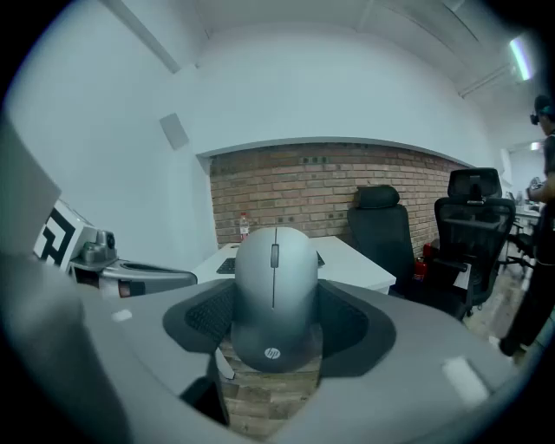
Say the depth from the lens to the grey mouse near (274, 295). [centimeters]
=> 7.8 centimetres
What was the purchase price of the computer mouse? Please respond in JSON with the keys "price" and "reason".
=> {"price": null, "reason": "The purchase price cannot be determined from the photo."}
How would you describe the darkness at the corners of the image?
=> Strong, black vignetting
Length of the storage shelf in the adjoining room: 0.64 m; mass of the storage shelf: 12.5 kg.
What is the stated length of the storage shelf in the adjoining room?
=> 0.64 m
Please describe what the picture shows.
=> A wide-angle view of an office shows a computer mouse held by a gripper in the foreground, with a white desk, black office chairs and a brick wall section behind it.
